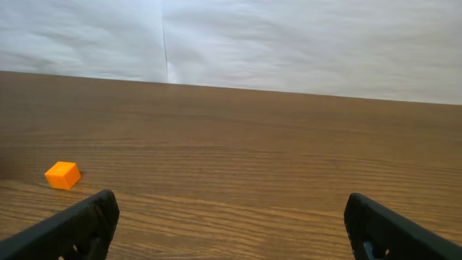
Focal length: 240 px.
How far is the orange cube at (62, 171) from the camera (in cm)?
34.2
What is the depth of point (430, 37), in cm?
52.3
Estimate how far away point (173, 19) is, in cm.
55.5
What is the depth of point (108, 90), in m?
0.594
